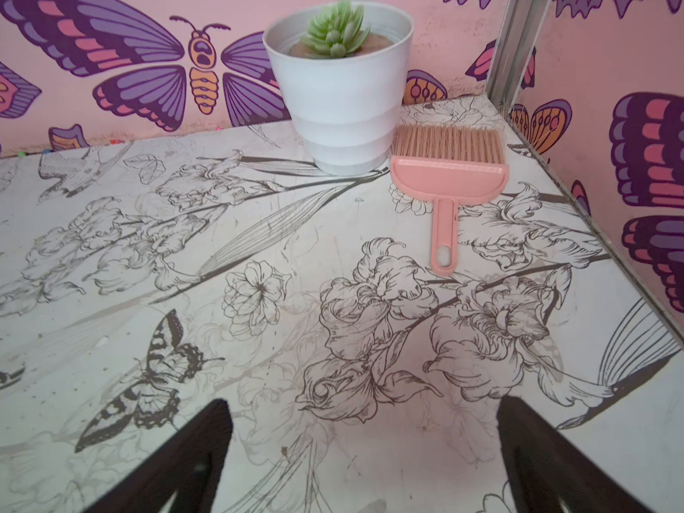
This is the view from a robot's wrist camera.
(1) If a finger tracing straight across the picture must touch the potted succulent at (342, 110) before the pink hand brush at (446, 178), does it start from the right or left?
A. left
B. right
Solution: A
(2) Would a leftward swipe starting at the pink hand brush at (446, 178), as seen by the camera, head toward the potted succulent at (342, 110)?
A. no
B. yes
Solution: B
